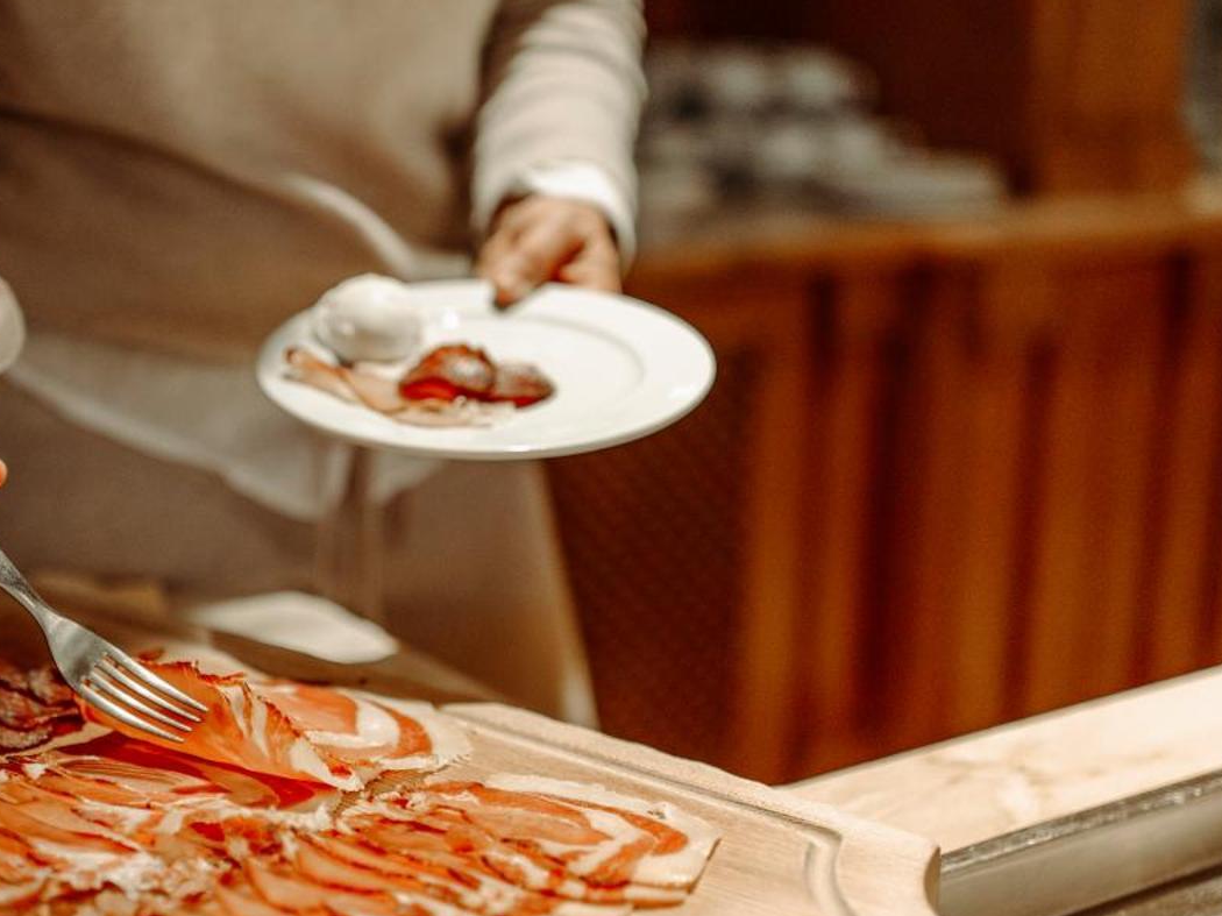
The camera sees the white ceramic plate at x=541, y=332 at a depth of one hundred forty centimetres.
Measured in 3D, the distance from the spot at x=2, y=91 to the white ceramic plate at x=541, y=332 is twenty-nine centimetres.
The z-distance from the camera to the spot at x=489, y=846 is one hundred eight centimetres.
The camera sees the spot at x=182, y=714 at a depth of one hundred eighteen centimetres.
The camera sees the spot at x=133, y=558 at a depth of one hundred fifty-one centimetres.
A straight line from the spot at x=182, y=714 to the spot at x=489, y=846 would be sixteen centimetres long.
